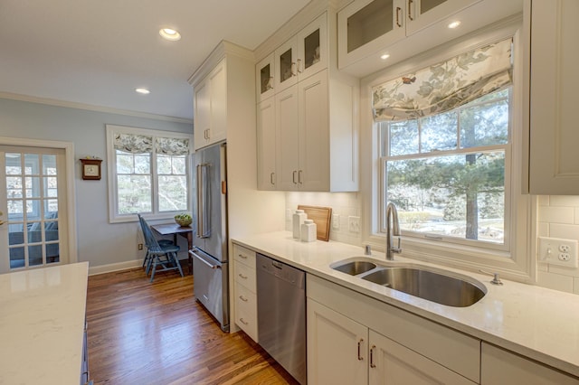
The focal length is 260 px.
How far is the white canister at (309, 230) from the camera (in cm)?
220.1
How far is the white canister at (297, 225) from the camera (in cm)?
231.2
